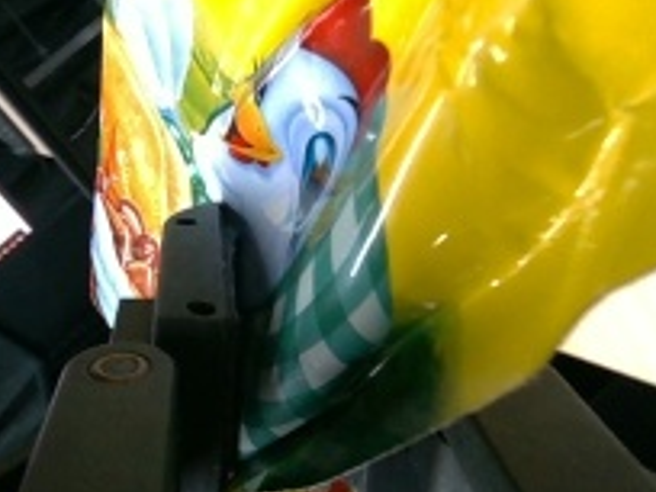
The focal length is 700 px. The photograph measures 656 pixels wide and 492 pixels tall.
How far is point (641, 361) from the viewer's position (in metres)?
0.430

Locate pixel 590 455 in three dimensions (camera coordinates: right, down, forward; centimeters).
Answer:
(2.4, 1.9, 6.8)

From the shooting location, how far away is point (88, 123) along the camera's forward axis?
6.267 feet

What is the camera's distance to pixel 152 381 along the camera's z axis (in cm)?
7.3

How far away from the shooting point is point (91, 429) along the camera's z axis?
0.064 metres

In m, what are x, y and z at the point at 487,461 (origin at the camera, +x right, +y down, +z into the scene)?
(0.015, 0.020, 0.068)

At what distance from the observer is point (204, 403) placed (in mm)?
85

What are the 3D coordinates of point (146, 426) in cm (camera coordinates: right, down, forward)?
(-1.8, 1.8, 6.6)

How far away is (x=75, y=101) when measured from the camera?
76.23 inches

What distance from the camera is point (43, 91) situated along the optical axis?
1754 millimetres

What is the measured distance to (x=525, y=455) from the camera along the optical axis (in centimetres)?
6.8

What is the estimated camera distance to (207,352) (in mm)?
83
